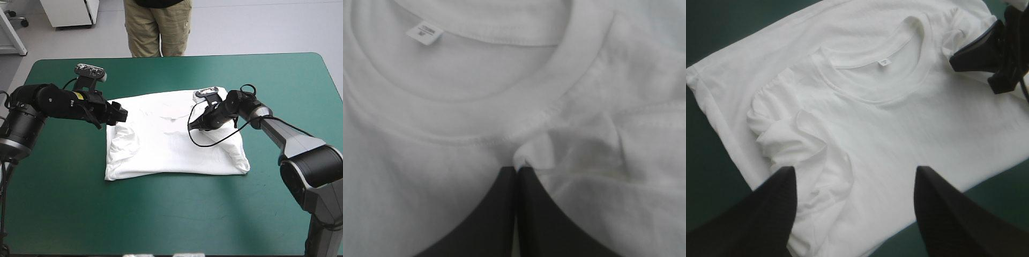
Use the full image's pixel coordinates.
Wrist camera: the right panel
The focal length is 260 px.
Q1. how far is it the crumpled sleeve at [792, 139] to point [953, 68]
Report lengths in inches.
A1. It comes to 9.2 in.

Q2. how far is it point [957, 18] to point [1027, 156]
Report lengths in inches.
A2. It comes to 8.8 in.

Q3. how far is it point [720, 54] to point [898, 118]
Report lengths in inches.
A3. It comes to 9.8 in.

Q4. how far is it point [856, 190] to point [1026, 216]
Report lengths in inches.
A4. It comes to 8.9 in.

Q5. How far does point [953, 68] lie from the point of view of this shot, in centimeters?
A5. 36.4 cm, roughly.

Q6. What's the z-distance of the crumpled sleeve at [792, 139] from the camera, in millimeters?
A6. It's roughly 323 mm from the lens.

